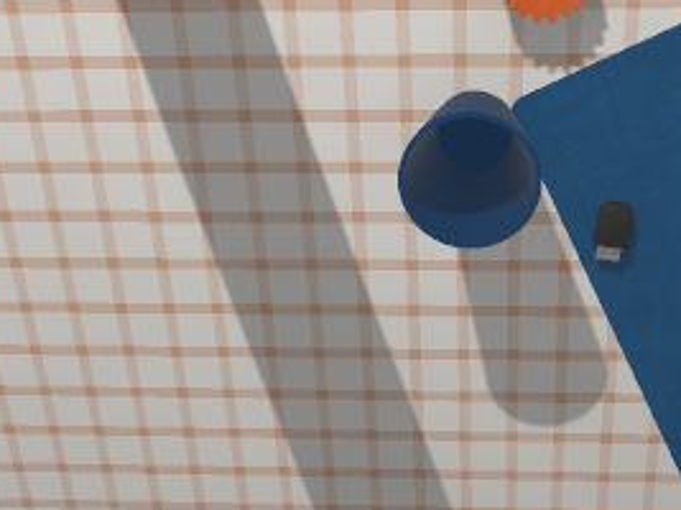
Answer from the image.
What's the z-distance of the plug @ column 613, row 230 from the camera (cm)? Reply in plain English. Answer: From the lens, the plug @ column 613, row 230 is about 50.6 centimetres away.
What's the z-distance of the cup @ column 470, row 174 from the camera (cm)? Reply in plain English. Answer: From the lens, the cup @ column 470, row 174 is about 50.6 centimetres away.
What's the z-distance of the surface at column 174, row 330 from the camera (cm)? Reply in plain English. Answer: From the lens, the surface at column 174, row 330 is about 59.3 centimetres away.
